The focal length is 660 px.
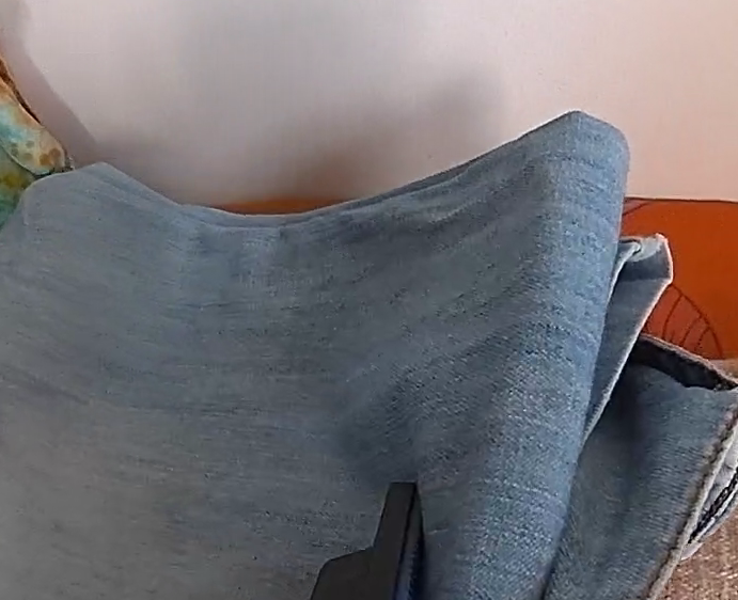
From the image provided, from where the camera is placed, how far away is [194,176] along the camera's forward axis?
11.73 inches

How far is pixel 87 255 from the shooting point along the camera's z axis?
232 mm

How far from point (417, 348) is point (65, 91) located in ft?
0.732

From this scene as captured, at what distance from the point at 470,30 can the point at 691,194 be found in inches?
4.25

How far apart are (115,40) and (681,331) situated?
24.8 cm

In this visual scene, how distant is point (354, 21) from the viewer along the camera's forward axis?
0.726ft

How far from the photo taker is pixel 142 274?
229 mm

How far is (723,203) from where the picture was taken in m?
0.237

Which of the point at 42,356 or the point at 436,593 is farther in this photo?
the point at 42,356

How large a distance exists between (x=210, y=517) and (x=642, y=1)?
20.0cm

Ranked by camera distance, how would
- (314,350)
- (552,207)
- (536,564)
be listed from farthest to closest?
(314,350)
(552,207)
(536,564)

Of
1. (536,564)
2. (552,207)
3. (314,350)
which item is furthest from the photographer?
(314,350)

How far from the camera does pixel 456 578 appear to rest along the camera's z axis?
102mm

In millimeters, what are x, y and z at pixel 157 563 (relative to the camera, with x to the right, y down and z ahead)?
(-56, 66, 154)

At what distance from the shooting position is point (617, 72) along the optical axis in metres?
0.208

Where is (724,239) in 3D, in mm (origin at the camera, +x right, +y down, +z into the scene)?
(134, -25, 225)

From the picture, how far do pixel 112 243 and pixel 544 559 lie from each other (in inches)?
7.71

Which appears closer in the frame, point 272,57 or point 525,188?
point 525,188

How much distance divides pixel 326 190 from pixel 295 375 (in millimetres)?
127

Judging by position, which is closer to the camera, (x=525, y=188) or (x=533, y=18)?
(x=525, y=188)

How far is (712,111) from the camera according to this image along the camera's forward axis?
0.206 meters

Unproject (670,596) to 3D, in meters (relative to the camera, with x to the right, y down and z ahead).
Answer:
(0.075, 0.076, 0.143)

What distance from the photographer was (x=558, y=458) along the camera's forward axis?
11.2cm
